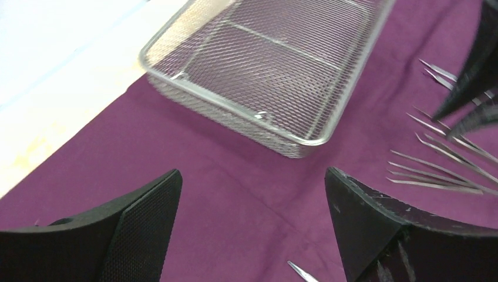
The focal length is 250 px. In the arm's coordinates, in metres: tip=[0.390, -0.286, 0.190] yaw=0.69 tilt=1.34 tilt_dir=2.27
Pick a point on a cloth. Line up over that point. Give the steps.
Cloth: at (253, 222)
Where the gripper would land: (255, 221)
Gap right in the image ≈ -0.003 m
Gap up in the image ≈ 0.000 m
Image right, in the arm's axes = (cos(yaw), sin(yaw)) = (cos(0.69), sin(0.69)) = (0.771, 0.637)
Image up, in the arm's axes = (-sin(yaw), cos(yaw)) = (-0.637, 0.771)
Move = gap right × image right + gap up × image up = -0.003 × (0.771, 0.637) + 0.000 × (-0.637, 0.771) = (-0.002, -0.002) m
Target = tip + move = (0.390, -0.286) + (-0.002, -0.002) = (0.388, -0.288) m
Distance to move = √((-0.002)² + (-0.002)²) = 0.003 m
Already lined up (within 0.02 m)? 0.003 < 0.02, so yes
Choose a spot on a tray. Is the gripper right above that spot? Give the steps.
Tray: at (256, 61)
Where the gripper would land: (255, 221)
Gap right in the image ≈ 0.002 m
Gap up in the image ≈ 0.238 m
Image right, in the arm's axes = (cos(yaw), sin(yaw)) = (cos(0.69), sin(0.69)) = (0.771, 0.637)
Image up, in the arm's axes = (-sin(yaw), cos(yaw)) = (-0.637, 0.771)
Move = gap right × image right + gap up × image up = 0.002 × (0.771, 0.637) + 0.238 × (-0.637, 0.771) = (-0.150, 0.185) m
Target = tip + move = (0.390, -0.286) + (-0.150, 0.185) = (0.240, -0.101) m
Distance to move = √((-0.150)² + 0.185²) = 0.238 m
Lined up (within 0.02 m)? 0.238 ≥ 0.02, so no
